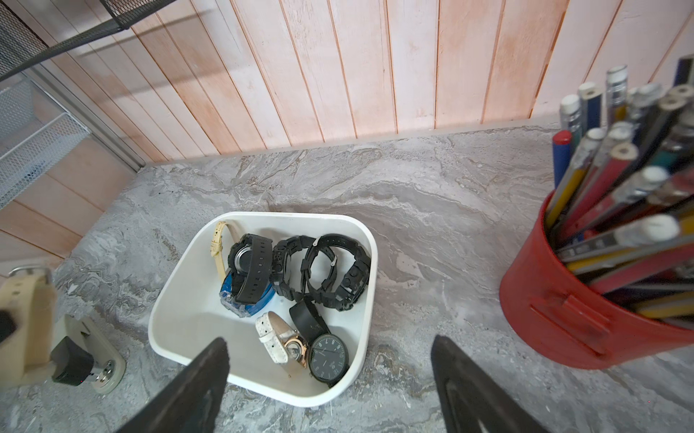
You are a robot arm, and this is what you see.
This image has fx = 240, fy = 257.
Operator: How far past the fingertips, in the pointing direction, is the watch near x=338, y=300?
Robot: 11.6 centimeters.
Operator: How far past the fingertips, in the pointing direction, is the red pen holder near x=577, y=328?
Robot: 4.4 centimeters.
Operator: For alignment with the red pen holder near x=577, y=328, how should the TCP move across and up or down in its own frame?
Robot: 15.2 centimeters to the right, 4.0 centimeters down.
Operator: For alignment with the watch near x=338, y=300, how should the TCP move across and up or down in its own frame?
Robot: 0.4 centimeters to the right, 9.0 centimeters down.
